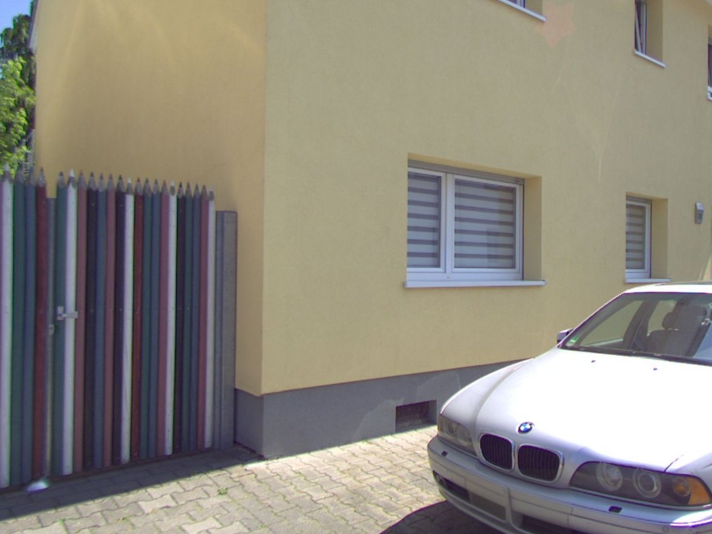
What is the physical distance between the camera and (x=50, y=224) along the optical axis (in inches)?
163

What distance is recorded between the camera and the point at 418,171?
5.89 meters

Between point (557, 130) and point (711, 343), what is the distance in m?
2.92

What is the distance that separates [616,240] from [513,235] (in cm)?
161

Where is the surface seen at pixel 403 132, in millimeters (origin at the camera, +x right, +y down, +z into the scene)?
(434, -1171, 5394)

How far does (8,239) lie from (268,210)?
1675mm

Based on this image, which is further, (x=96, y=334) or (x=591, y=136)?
(x=591, y=136)

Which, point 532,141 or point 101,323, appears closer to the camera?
point 101,323

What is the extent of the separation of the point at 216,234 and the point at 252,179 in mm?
526

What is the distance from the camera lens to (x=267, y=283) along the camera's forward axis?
460 cm

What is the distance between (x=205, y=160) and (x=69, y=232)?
1.58m

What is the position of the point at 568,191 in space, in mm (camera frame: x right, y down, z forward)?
(2501, -853, 6859)

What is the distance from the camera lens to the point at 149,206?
451 centimetres

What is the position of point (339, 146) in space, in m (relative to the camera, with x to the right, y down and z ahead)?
(-0.13, -0.96, 4.99)

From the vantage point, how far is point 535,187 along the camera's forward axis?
6690 millimetres

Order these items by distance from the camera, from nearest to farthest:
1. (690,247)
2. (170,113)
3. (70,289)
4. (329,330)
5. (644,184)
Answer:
1. (70,289)
2. (329,330)
3. (170,113)
4. (644,184)
5. (690,247)

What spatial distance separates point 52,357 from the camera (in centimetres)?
417

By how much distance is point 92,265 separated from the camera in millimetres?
4271

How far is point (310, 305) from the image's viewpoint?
4.81 m

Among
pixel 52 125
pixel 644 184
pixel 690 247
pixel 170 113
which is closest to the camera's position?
pixel 170 113

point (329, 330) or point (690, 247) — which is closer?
point (329, 330)

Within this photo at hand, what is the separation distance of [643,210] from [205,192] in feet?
21.9

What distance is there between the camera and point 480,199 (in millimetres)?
6504
